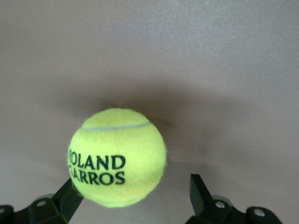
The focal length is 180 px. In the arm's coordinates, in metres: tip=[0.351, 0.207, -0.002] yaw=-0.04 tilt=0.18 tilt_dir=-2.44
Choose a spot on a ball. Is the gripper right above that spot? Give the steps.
Ball: pixel (117, 156)
Spot straight below the gripper: (139, 176)
Error right in the picture ≈ 0.000 m
Error up in the picture ≈ 0.050 m
Picture right, in the arm's axes = (cos(yaw), sin(yaw)) = (cos(-0.04), sin(-0.04)) = (0.999, -0.040)
Picture up, in the arm's axes = (-sin(yaw), cos(yaw)) = (0.040, 0.999)
Move = error right * picture right + error up * picture up = 0.000 * (0.999, -0.040) + 0.050 * (0.040, 0.999) = (0.002, 0.050) m
New position = tip + move = (0.351, 0.207) + (0.002, 0.050) = (0.353, 0.257) m
Length of the move = sqrt(0.002^2 + 0.050^2) = 0.050 m
Lined up (within 0.02 m)? 0.050 >= 0.02, so no
